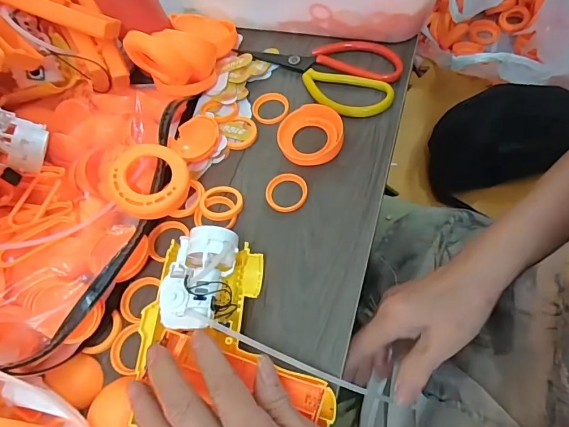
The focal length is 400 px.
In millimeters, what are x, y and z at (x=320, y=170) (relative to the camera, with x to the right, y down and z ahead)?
(33, -38, 348)

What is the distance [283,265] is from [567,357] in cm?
19.3

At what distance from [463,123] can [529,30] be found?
0.225 metres

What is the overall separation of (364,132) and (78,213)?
245 millimetres

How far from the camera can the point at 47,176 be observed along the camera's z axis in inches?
13.70

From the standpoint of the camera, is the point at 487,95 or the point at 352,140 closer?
the point at 352,140

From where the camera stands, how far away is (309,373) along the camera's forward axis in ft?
0.865

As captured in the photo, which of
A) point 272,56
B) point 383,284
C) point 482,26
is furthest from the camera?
point 482,26

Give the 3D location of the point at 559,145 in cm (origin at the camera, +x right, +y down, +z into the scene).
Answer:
(40.0, -9.8, 53.8)

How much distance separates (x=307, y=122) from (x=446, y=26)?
48.7 cm

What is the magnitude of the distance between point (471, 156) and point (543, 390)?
420 millimetres

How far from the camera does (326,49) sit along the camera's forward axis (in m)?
0.404

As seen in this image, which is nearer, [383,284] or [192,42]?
[192,42]

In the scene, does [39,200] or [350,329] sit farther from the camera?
[39,200]

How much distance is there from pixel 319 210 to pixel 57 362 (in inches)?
8.25

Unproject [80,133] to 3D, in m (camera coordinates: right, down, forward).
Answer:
(-0.170, -0.068, 0.361)

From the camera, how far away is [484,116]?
0.567 metres

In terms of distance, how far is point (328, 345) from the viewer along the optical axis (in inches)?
11.17

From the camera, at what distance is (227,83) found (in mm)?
404

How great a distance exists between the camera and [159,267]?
336mm

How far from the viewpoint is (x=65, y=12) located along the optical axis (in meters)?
0.346

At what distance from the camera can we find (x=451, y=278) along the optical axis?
26.9 cm

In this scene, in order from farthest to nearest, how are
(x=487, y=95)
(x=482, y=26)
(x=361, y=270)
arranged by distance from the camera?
1. (x=482, y=26)
2. (x=487, y=95)
3. (x=361, y=270)
